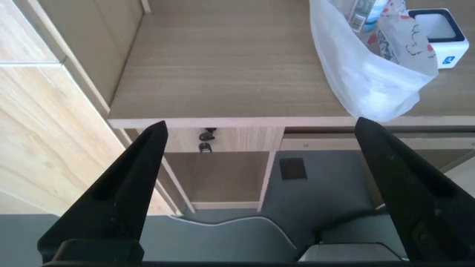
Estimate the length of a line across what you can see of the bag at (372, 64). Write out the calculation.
True size: about 18.9 cm
Endpoints: (318, 54), (434, 77)
Size in pixels = sqrt((434 - 318)^2 + (77 - 54)^2) = 118 px
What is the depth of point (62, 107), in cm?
40.7
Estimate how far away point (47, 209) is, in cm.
93.6
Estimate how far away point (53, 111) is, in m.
0.415
